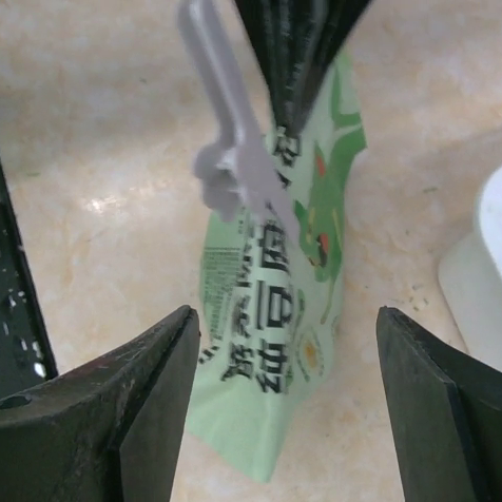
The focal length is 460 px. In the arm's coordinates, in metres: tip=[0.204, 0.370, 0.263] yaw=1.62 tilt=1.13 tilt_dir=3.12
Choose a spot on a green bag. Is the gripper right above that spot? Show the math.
Green bag: at (270, 281)
Going straight down, the gripper lands at: (267, 336)
Offset right in the image ≈ 0.000 m
Offset up in the image ≈ 0.028 m
Image right, in the arm's axes = (cos(yaw), sin(yaw)) = (cos(1.62), sin(1.62)) = (-0.049, 0.999)
Image up, in the arm's axes = (-sin(yaw), cos(yaw)) = (-0.999, -0.049)
Move = offset right × image right + offset up × image up = 0.000 × (-0.049, 0.999) + 0.028 × (-0.999, -0.049) = (-0.028, -0.001) m
New position = tip + move = (0.204, 0.370) + (-0.028, -0.001) = (0.176, 0.369) m
Length of the move = √((-0.028)² + (-0.001)²) = 0.028 m
Lined up (within 0.02 m)? 0.028 ≥ 0.02, so no
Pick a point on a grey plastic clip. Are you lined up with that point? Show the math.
Grey plastic clip: at (235, 172)
Going straight down, the gripper lands at: (267, 336)
Offset right in the image ≈ -0.020 m
Offset up in the image ≈ 0.066 m
Image right, in the arm's axes = (cos(yaw), sin(yaw)) = (cos(1.62), sin(1.62)) = (-0.049, 0.999)
Image up, in the arm's axes = (-sin(yaw), cos(yaw)) = (-0.999, -0.049)
Move = offset right × image right + offset up × image up = -0.020 × (-0.049, 0.999) + 0.066 × (-0.999, -0.049) = (-0.065, -0.023) m
New position = tip + move = (0.204, 0.370) + (-0.065, -0.023) = (0.139, 0.347) m
Length of the move = √((-0.065)² + (-0.023)²) = 0.069 m
Lined up (within 0.02 m)? 0.069 ≥ 0.02, so no
